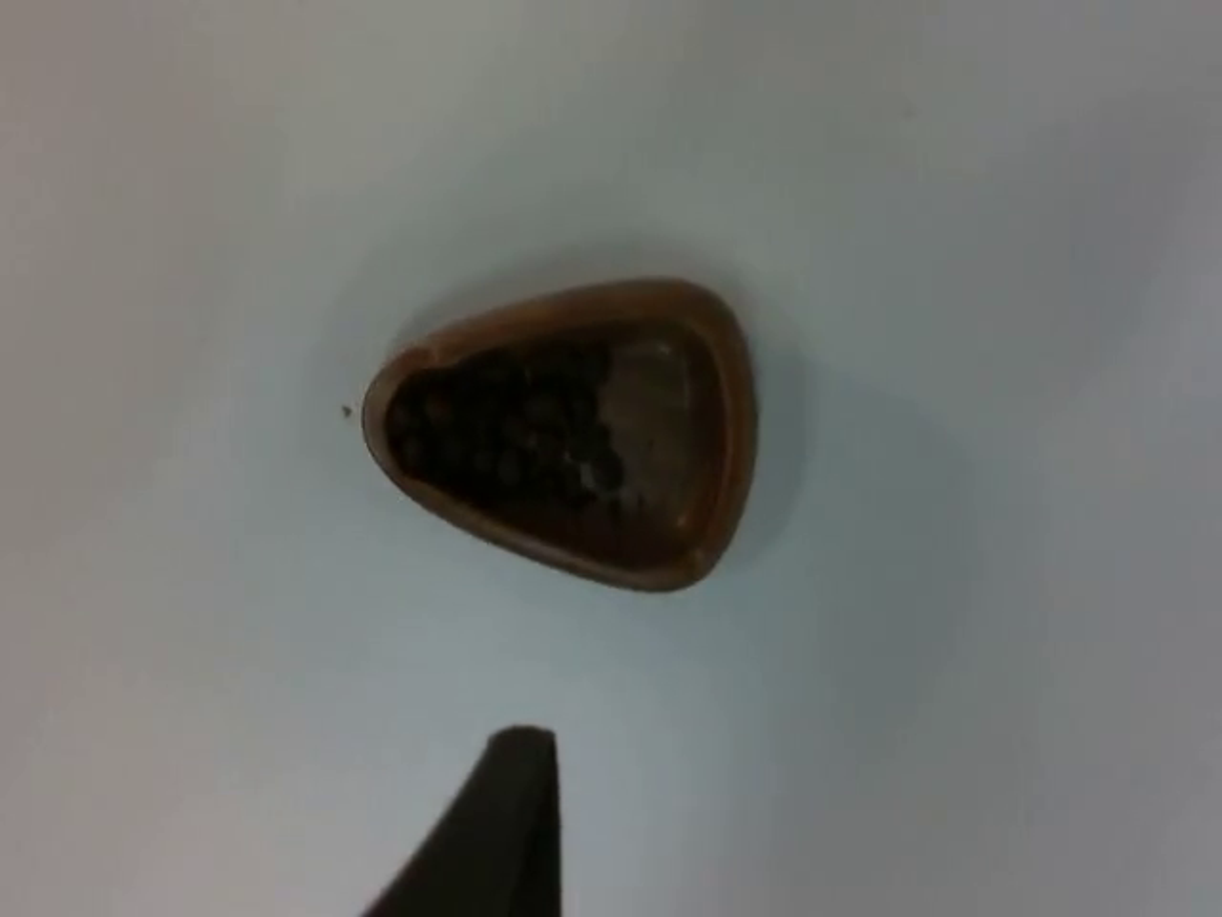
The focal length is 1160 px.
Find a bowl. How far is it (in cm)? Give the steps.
Position in the image: (676, 396)
Edge pixels: (365, 435), (755, 435)
Apparent size = 755 - 365 = 390 px
Actual size ≈ 9.4 cm
Depth = focal length · actual size / apparent size = 1160 · 9.4 / 390 = 28.0 cm
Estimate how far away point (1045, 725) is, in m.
0.314
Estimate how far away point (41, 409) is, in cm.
29.7
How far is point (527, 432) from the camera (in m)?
0.289
